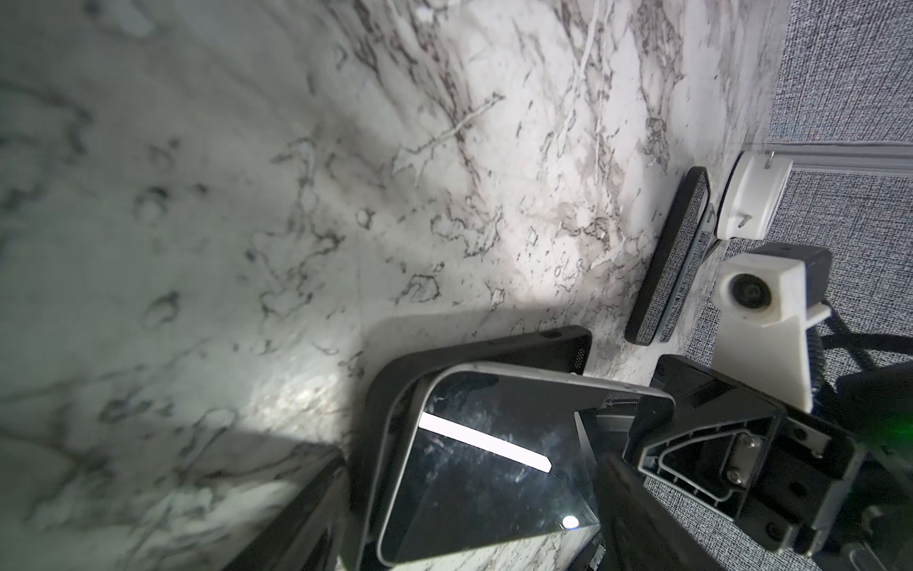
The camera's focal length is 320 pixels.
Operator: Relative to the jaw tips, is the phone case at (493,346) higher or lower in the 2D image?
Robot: higher
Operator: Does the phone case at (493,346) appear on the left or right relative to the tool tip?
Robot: right
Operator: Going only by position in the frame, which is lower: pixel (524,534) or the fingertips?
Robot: pixel (524,534)
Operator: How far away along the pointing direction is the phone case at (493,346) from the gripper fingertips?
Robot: 37 mm
